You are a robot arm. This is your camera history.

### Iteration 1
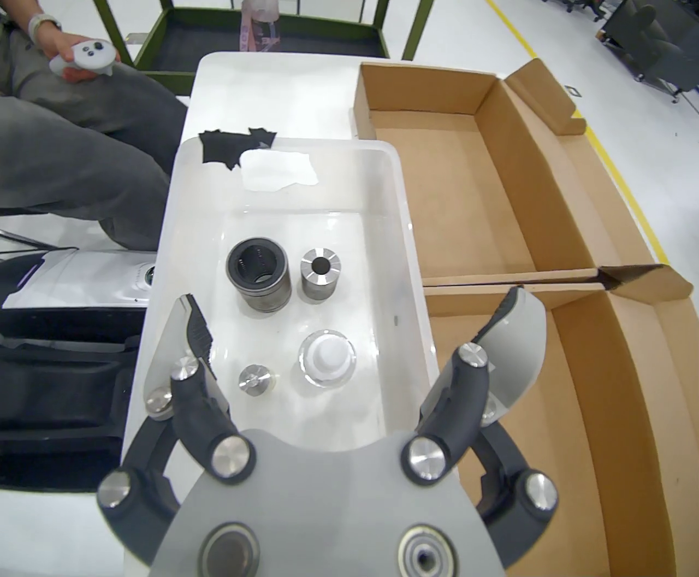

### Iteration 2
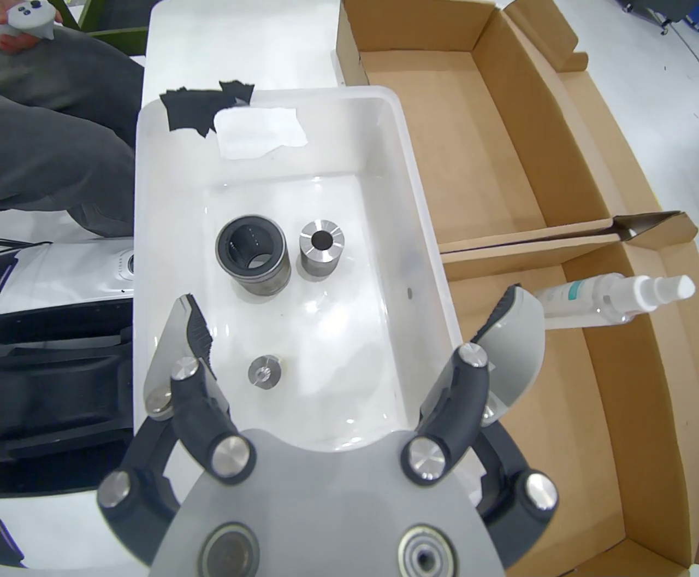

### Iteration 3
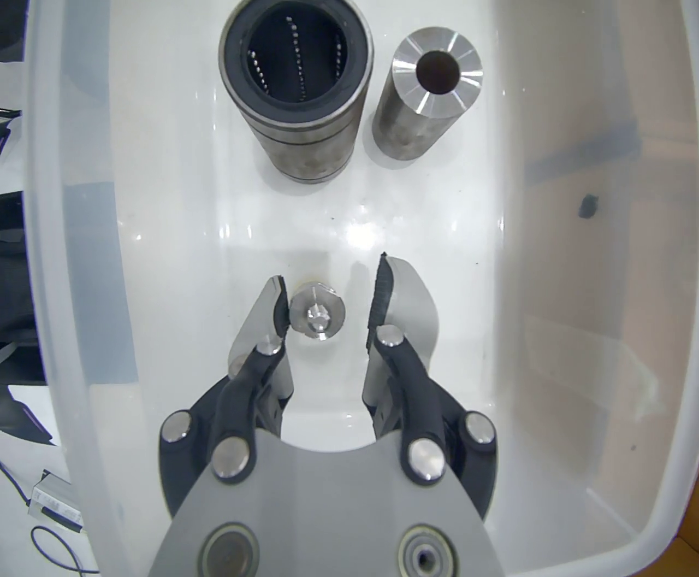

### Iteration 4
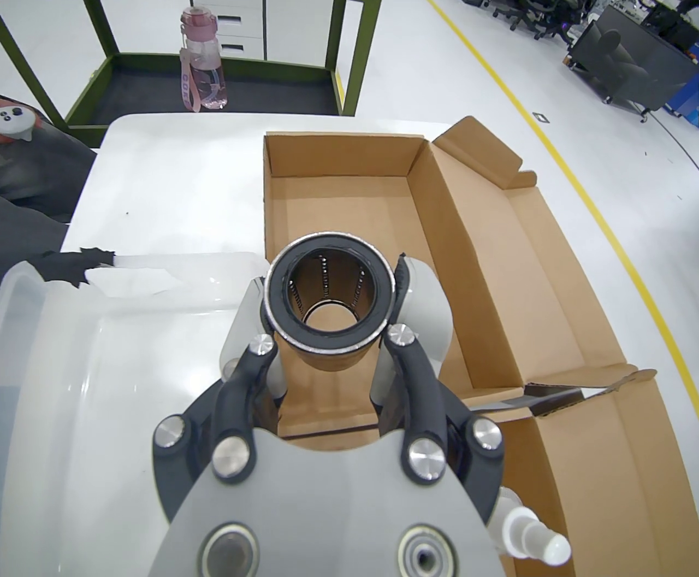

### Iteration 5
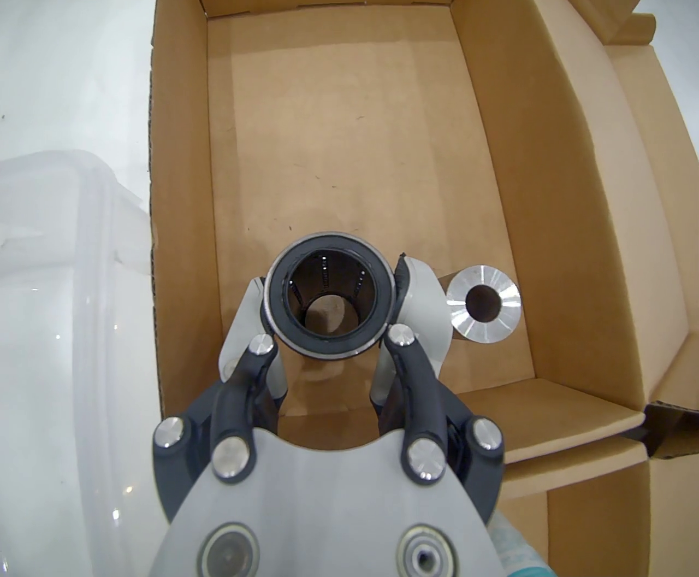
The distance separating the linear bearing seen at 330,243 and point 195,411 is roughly 7.4 centimeters.
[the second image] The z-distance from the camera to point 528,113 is 30.3 centimeters.
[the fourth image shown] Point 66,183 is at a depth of 44.6 centimeters.
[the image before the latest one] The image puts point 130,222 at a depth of 31.7 centimeters.
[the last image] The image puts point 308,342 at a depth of 9.8 centimeters.
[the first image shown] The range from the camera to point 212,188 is 27.7 centimeters.
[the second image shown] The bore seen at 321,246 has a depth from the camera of 23.3 centimeters.
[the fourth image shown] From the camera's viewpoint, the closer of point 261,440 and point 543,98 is point 261,440.
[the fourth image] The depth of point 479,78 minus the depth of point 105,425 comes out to 166.3 centimeters.
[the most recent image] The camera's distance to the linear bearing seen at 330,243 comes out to 10.8 centimeters.
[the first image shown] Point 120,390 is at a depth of 49.7 centimeters.
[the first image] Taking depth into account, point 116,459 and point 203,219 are 55.6 centimeters apart.
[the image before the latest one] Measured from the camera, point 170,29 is 165.1 centimeters away.
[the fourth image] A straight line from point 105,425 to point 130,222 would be 23.0 centimeters long.
